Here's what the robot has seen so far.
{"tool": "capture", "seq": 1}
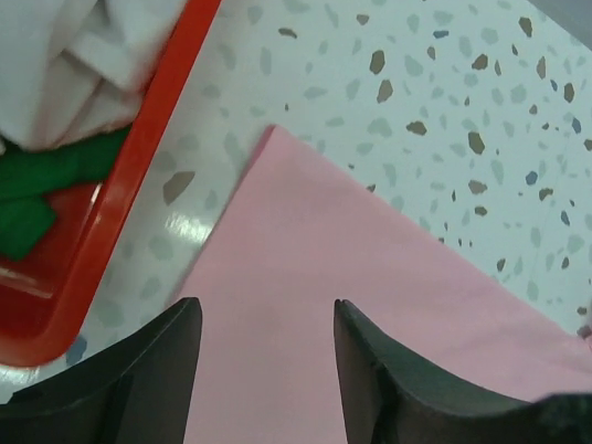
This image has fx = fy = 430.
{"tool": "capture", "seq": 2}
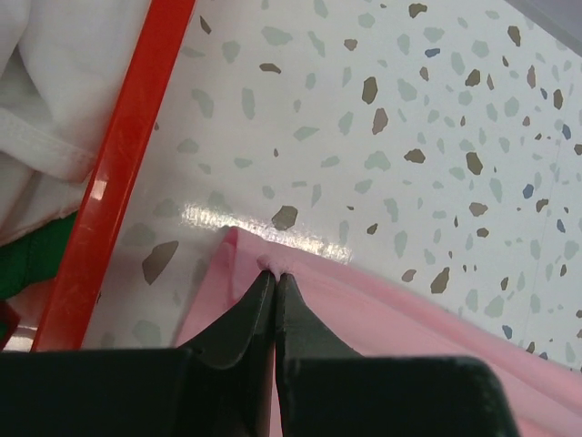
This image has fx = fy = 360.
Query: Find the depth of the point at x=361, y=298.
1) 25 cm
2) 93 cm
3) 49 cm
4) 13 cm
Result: 1)
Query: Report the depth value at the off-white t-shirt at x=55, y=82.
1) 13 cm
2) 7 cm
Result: 1)
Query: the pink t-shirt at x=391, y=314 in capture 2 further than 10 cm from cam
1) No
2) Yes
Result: 2)
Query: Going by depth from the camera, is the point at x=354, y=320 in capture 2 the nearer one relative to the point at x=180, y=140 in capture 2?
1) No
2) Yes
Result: 1)
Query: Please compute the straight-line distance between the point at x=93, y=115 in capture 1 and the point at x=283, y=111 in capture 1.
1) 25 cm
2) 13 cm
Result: 2)
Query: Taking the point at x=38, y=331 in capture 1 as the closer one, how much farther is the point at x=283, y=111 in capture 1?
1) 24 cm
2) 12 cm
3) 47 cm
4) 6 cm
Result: 2)
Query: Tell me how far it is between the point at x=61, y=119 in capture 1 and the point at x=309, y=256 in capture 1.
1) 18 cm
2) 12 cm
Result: 1)
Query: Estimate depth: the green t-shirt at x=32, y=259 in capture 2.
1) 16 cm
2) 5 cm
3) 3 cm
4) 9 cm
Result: 1)
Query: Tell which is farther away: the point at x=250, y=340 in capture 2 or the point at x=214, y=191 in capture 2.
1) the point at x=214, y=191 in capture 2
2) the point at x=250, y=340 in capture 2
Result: 1)
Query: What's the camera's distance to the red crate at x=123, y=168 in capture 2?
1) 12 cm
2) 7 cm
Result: 1)
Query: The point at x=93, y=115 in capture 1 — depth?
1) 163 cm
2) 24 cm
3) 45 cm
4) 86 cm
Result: 2)
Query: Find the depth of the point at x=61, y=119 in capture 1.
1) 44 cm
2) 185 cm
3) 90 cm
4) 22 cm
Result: 4)
